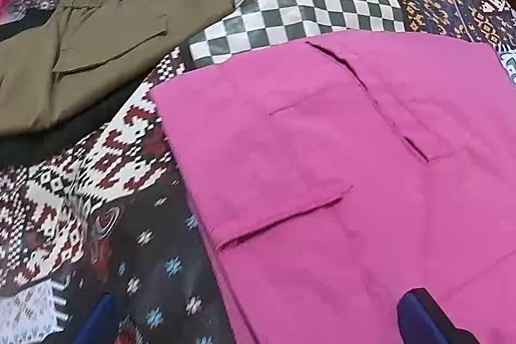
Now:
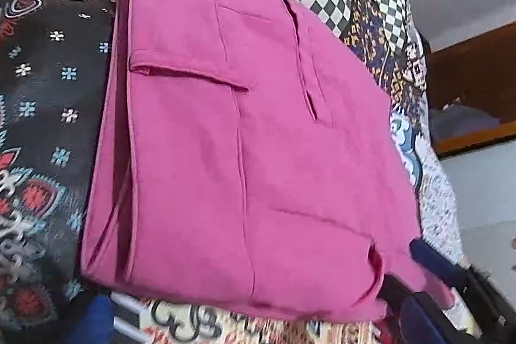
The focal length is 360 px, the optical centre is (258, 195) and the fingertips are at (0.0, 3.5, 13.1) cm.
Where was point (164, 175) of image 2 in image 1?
[295, 339]
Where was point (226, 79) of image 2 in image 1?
[313, 204]
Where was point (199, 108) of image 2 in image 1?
[300, 255]
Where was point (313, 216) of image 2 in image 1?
[468, 281]
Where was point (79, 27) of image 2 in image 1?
[160, 216]
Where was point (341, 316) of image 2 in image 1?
out of view
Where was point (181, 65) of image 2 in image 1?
[261, 220]
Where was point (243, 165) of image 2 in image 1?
[371, 287]
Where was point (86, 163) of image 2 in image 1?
[228, 341]
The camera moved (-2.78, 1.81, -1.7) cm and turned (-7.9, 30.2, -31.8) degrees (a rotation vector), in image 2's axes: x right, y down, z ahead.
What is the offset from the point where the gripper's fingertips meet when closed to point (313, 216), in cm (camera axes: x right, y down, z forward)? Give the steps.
Match in image 1: (468, 281)
Lens distortion: too large to triangulate
Estimated depth ≈ 15.5 cm
Right of the camera = (x - centre x) × depth / focal length = (313 - 258) × 15.5 / 360 = 2.4 cm
Down from the camera = (y - centre y) × depth / focal length = (216 - 195) × 15.5 / 360 = 0.9 cm
From the fingertips = (right, down, depth) - fingertips = (2.4, 0.9, 15.5) - (0.0, 3.5, 13.1) = (2.4, -2.6, 2.4) cm
Would the fingertips close on that exact spot? no
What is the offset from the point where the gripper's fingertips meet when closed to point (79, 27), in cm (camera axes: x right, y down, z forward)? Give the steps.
Match in image 1: (160, 216)
Lens distortion: too large to triangulate
Estimated depth ≈ 12.8 cm
Right of the camera ≈ -7.7 cm
Down from the camera ≈ -7.2 cm
From the fingertips = (right, down, depth) - fingertips = (-7.7, -7.2, 12.8) - (0.0, 3.5, 13.1) = (-7.7, -10.7, -0.3) cm
Would the fingertips close on that exact spot? no
